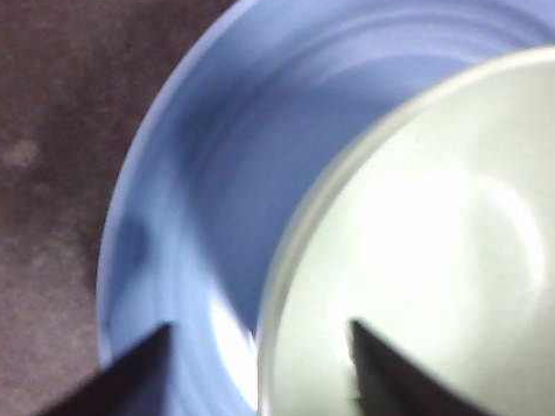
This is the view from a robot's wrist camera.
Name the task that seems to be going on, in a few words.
Handling or stacking dishes
Tell me the distance from the camera to the bowl @ 464,279. (Unit: inches) Roughly is fine. Leave out the unit.
7
depth of the point at 289,206
(Unit: inches) Roughly is fine. Leave out the unit.
6
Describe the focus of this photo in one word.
Blurry
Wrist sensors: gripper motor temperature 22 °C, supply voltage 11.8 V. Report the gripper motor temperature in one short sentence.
The gripper motor temperature is 22 °C.
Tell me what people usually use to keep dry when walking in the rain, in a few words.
An umbrella or a raincoat
Measure how far the point at 25,70 and the bowl @ 464,279 are from each other. (Unit: inches) Roughly is fine. Leave out the unit.
6
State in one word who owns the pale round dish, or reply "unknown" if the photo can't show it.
Unknown
